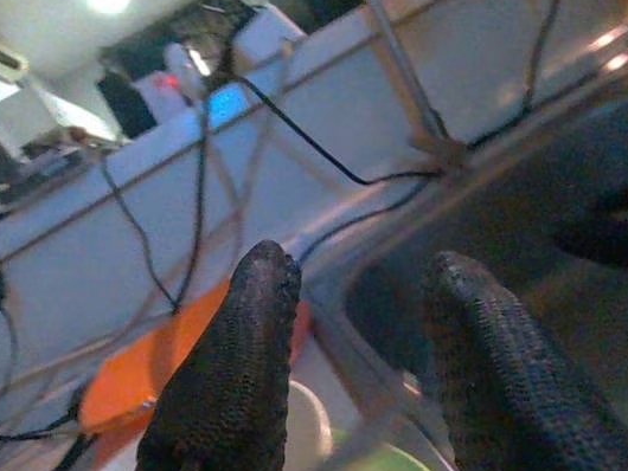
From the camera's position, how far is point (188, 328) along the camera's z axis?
0.47 m

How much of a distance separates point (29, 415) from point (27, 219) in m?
0.22

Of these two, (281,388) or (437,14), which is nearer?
(281,388)

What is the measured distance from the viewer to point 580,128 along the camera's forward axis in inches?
20.70

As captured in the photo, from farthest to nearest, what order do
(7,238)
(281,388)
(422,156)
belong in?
(422,156) → (7,238) → (281,388)

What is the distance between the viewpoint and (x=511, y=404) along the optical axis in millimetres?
60

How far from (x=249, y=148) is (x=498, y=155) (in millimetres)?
301

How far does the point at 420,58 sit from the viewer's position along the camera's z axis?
55.5 centimetres

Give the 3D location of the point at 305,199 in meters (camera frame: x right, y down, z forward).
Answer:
(-0.011, -0.044, 0.593)

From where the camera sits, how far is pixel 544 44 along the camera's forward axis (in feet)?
1.94

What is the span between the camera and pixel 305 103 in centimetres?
56.2

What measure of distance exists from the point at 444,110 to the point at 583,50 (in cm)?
20.8

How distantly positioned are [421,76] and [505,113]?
12.3 centimetres

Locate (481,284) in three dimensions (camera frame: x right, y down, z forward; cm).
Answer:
(2.9, 0.9, 8.1)

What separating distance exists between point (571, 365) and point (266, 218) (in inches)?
20.80

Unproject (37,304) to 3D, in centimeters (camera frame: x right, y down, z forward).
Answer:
(-31.0, 7.8, 53.4)

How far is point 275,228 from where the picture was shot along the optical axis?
58.9 centimetres

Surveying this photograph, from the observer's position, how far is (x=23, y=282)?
0.53 meters

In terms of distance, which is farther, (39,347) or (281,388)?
(39,347)

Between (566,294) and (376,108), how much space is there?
30.9 centimetres

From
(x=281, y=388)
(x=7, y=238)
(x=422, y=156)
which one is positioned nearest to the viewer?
(x=281, y=388)

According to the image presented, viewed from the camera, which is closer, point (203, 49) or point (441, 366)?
point (441, 366)

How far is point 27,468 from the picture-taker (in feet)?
1.57
